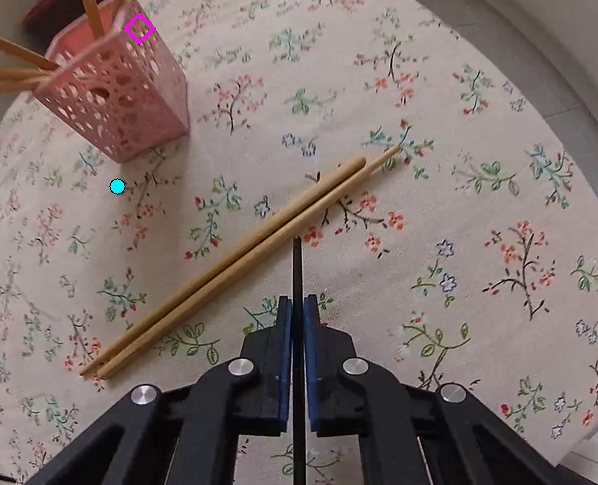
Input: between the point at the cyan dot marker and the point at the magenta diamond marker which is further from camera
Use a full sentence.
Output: Of the two, the point at the cyan dot marker and the point at the magenta diamond marker, the farther is the point at the cyan dot marker.
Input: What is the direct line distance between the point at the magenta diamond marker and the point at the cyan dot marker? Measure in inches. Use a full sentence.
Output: The real-world distance between the point at the magenta diamond marker and the point at the cyan dot marker is approximately 4.7 inches.
